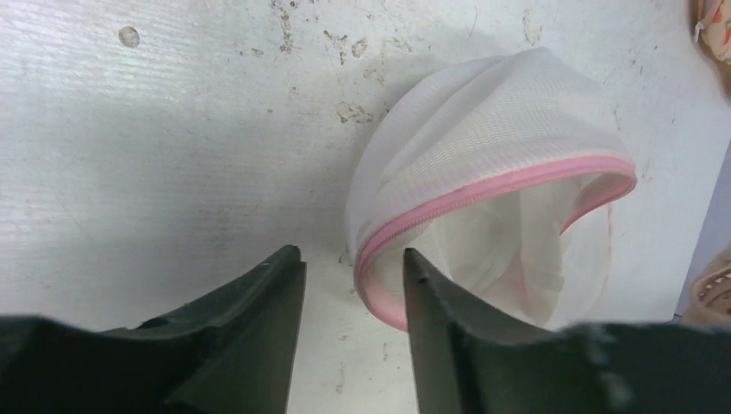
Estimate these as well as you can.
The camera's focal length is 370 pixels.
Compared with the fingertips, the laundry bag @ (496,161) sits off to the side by 4.7 centimeters to the right.
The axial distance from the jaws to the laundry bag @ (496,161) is 0.5 centimeters.
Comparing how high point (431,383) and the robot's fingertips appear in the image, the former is lower.
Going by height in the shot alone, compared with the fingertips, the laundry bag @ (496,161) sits higher.
